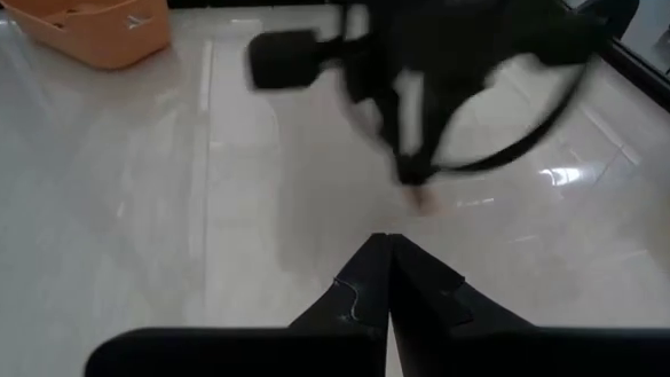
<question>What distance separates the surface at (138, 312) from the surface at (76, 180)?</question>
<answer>about 12.5 cm</answer>
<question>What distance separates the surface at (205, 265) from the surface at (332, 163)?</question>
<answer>about 12.1 cm</answer>
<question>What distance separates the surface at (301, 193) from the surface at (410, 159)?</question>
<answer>about 8.4 cm</answer>
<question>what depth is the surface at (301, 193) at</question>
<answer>about 27.6 cm</answer>
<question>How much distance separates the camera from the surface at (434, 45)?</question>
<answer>about 15.5 cm</answer>
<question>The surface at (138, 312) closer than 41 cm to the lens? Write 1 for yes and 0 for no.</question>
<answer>1</answer>
